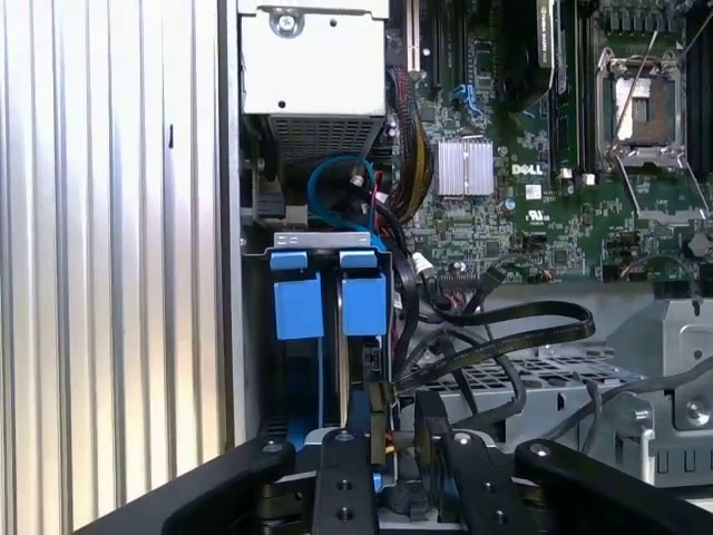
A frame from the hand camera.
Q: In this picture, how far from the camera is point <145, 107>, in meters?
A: about 0.341 meters
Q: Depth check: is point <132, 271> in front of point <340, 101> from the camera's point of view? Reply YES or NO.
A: NO
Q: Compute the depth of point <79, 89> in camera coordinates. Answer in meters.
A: about 0.335 meters
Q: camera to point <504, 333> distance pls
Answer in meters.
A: about 0.356 meters
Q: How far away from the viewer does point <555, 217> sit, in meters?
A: about 0.356 meters
